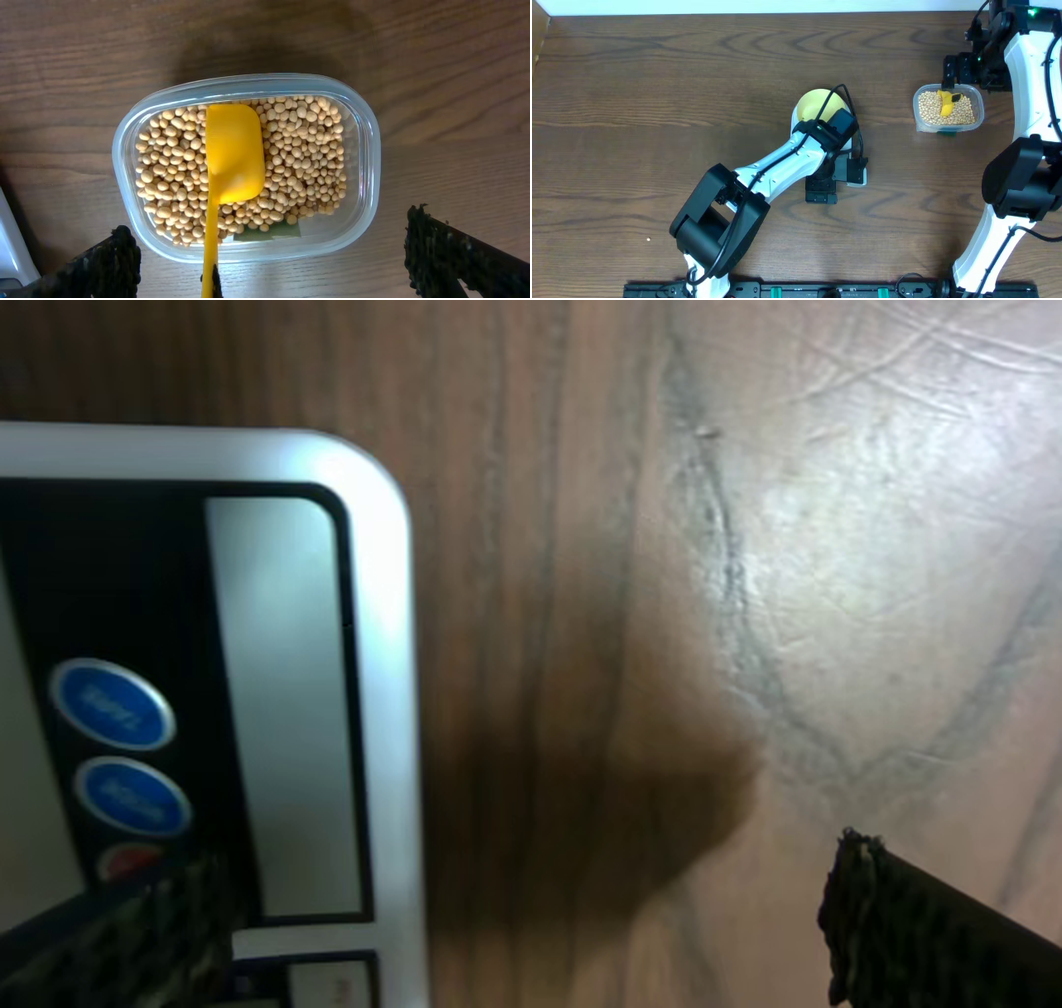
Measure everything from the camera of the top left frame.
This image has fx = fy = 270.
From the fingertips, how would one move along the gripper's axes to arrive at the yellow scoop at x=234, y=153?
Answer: That's 0.6 in to the left, 0.1 in up and 2.7 in forward.
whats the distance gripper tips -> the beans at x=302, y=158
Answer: Around 3.9 in to the beans at x=302, y=158.
